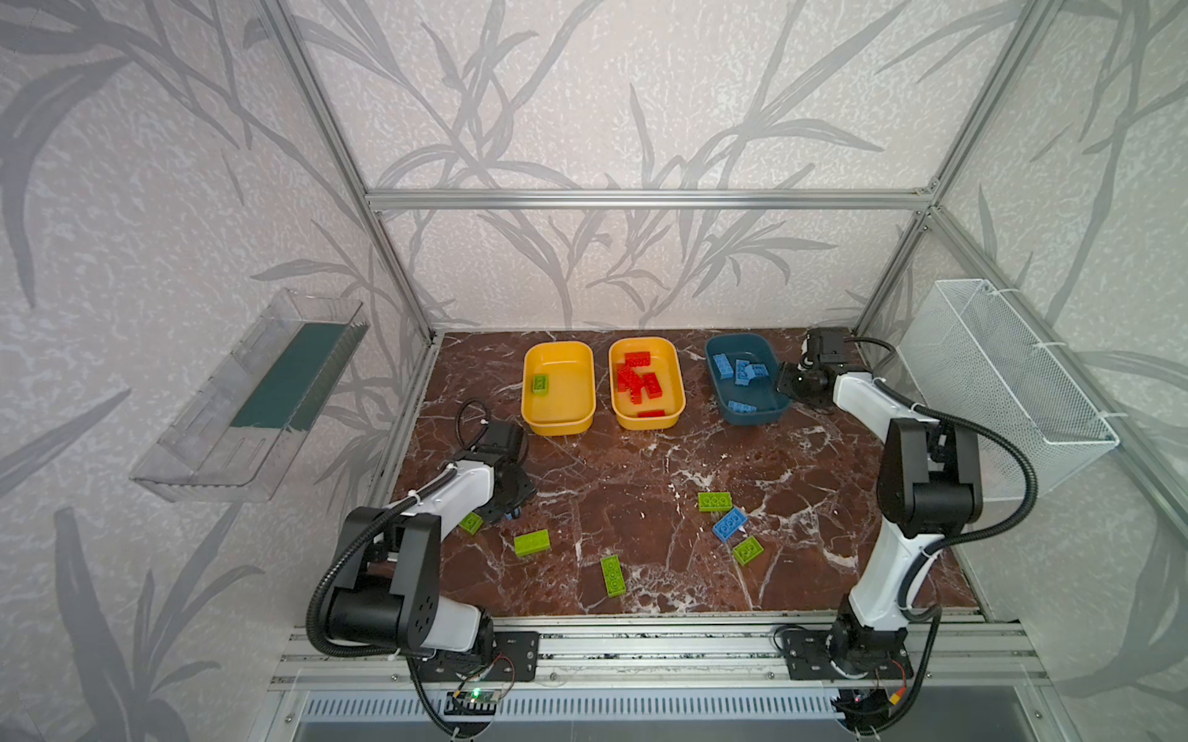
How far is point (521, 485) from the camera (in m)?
0.84
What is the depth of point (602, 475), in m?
0.96
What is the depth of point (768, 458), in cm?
98.9
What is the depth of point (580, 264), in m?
1.11
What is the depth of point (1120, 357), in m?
0.63
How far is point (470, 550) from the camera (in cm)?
86.5
